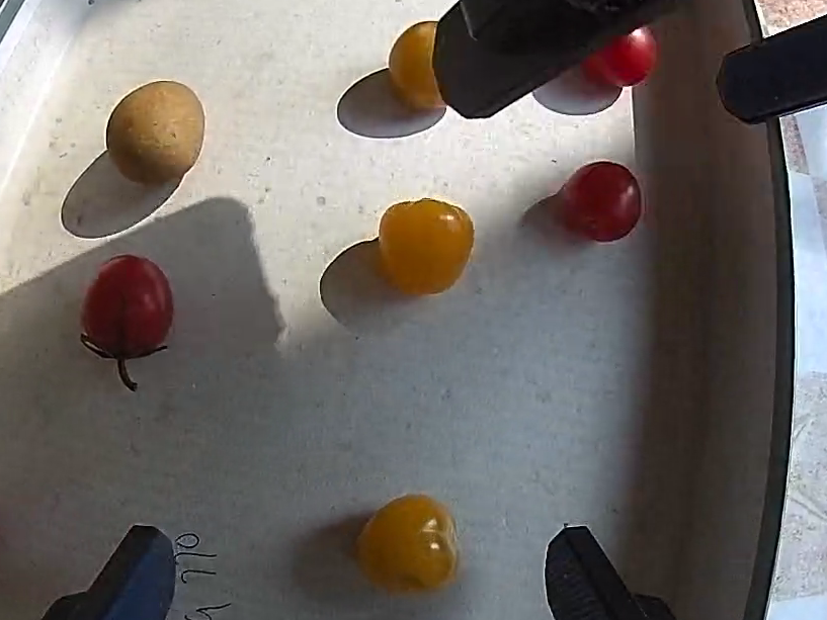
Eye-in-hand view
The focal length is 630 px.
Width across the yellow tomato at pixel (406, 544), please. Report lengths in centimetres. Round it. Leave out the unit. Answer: 2
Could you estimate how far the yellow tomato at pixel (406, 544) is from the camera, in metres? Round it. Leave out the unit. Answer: 0.12
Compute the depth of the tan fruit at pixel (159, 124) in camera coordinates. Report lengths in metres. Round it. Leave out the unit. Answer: 0.13
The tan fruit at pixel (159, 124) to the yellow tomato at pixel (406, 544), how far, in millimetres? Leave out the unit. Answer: 108
